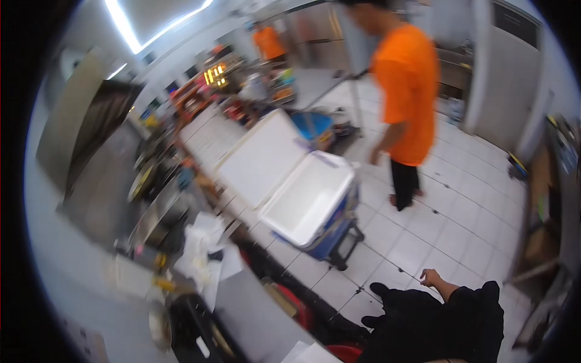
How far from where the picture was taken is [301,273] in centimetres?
142.4

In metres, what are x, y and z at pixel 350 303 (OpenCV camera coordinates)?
(0.307, 0.912, 1.134)

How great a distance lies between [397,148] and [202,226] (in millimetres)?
1099

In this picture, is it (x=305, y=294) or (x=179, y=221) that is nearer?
(x=179, y=221)

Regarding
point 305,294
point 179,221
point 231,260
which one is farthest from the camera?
point 305,294

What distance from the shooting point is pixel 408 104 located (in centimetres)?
54.8

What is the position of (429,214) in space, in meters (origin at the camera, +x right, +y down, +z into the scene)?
(0.990, 0.281, 1.278)

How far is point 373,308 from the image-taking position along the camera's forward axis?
104.8 cm

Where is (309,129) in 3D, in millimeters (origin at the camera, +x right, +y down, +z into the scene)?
(9, -436, 1551)

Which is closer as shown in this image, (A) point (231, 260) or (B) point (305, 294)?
(A) point (231, 260)

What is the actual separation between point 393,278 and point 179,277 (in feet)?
4.601

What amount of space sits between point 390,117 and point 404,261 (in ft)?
3.540

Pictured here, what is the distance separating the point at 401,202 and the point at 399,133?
754 mm

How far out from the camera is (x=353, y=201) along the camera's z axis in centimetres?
90.0

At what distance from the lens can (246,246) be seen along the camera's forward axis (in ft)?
5.050

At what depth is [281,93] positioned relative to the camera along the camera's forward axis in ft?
4.892

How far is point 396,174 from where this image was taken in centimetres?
107.2

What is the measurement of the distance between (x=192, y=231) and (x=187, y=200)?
38.0 cm

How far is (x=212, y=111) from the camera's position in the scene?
3.964 metres

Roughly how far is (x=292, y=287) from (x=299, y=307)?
430 mm

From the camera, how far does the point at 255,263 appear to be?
1394 millimetres

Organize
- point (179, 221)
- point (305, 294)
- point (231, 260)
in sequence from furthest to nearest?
point (305, 294), point (179, 221), point (231, 260)
